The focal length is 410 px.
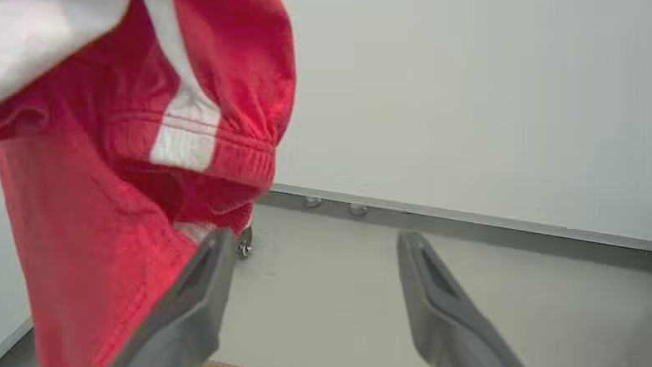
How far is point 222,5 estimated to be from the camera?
131mm

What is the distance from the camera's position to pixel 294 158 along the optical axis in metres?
0.769

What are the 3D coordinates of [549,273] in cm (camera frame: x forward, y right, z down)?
(69.3, 37.4, 15.2)

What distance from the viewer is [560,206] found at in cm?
65.2

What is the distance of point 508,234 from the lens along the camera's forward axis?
0.777 m

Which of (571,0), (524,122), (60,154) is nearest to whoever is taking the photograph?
(60,154)

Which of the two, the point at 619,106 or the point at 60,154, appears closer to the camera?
the point at 60,154

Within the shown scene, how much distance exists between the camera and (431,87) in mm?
618

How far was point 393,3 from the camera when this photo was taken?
0.573 metres

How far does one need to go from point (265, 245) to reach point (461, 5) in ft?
1.707

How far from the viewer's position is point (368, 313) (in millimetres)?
645

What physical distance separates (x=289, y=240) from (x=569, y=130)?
19.64 inches

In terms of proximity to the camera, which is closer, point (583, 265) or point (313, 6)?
point (313, 6)

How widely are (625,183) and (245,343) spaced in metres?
0.605

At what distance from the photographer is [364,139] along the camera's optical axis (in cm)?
70.0

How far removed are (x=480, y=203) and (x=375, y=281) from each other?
0.218 metres

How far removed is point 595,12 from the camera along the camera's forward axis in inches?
19.95

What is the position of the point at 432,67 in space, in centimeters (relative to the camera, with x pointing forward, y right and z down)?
(60.1, 15.2, -16.4)

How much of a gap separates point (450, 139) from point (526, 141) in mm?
106

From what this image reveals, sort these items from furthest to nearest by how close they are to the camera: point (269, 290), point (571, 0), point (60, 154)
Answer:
1. point (269, 290)
2. point (571, 0)
3. point (60, 154)

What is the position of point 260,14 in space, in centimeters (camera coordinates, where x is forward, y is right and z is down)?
(13.5, -2.1, -5.5)

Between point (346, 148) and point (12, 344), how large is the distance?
0.598 metres

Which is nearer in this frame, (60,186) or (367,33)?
(60,186)
